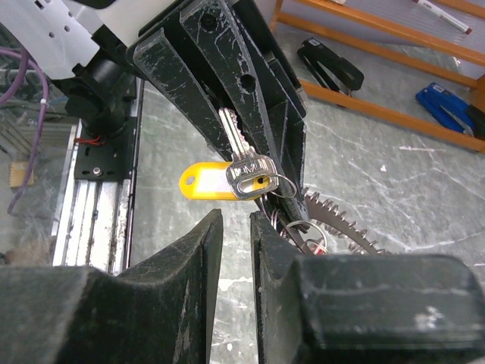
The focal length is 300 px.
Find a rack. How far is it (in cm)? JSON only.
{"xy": [420, 38], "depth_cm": 46.1}
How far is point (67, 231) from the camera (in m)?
0.413
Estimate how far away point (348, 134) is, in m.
0.567
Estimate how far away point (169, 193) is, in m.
0.461
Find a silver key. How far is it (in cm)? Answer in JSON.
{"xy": [250, 166], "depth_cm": 14.4}
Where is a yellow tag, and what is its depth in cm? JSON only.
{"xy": [202, 181], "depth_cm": 15.4}
